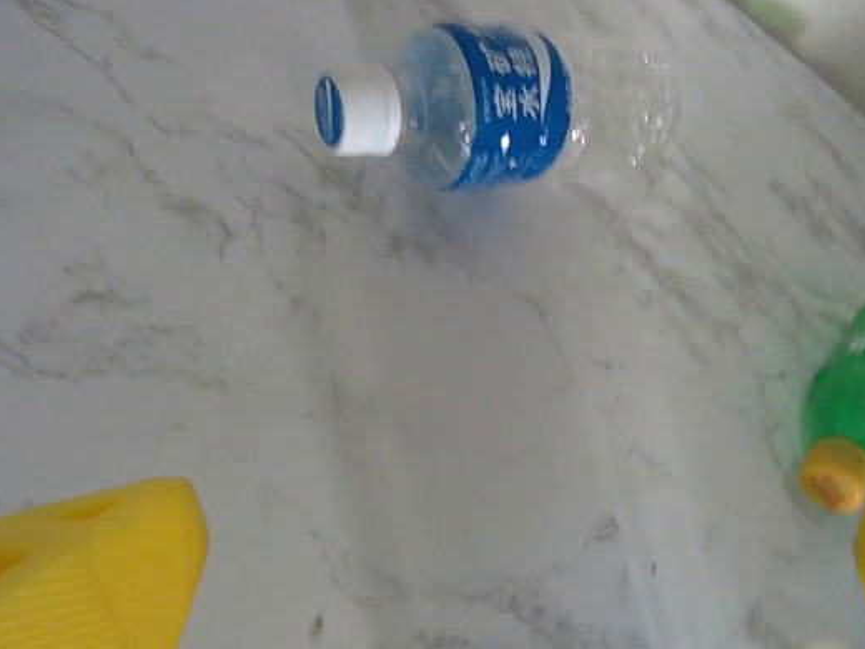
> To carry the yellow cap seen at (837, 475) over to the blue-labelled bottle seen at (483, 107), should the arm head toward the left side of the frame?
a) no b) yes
b
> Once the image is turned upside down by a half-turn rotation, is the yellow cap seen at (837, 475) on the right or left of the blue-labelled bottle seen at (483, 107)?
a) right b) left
b
